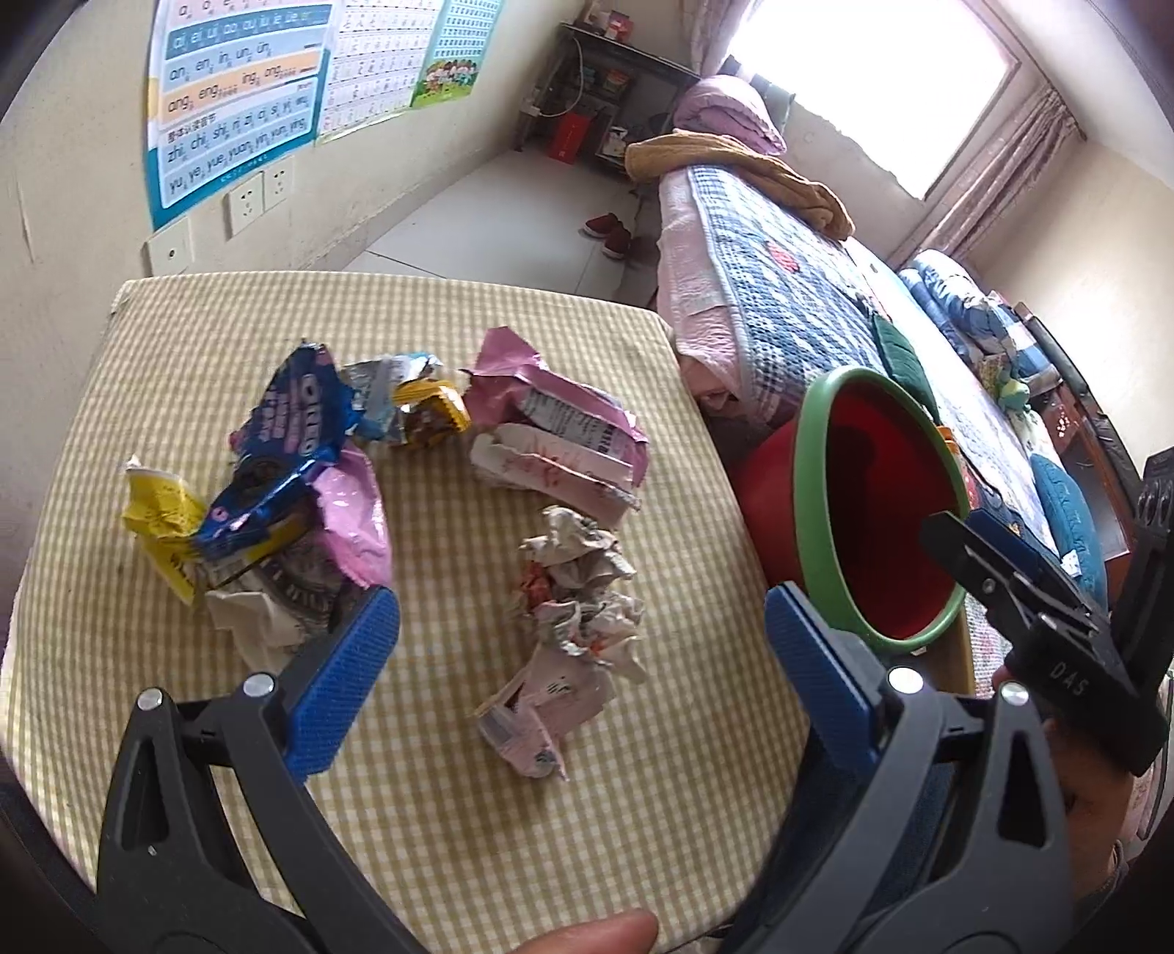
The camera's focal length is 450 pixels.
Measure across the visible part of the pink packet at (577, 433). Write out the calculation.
True size ~ 14.0 cm
Opposite edges: (474, 364), (643, 478)
Apparent size = sqrt((643 - 474)**2 + (478 - 364)**2) = 204 px
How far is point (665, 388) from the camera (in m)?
0.406
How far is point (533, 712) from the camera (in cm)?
18.3
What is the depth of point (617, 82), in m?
1.714
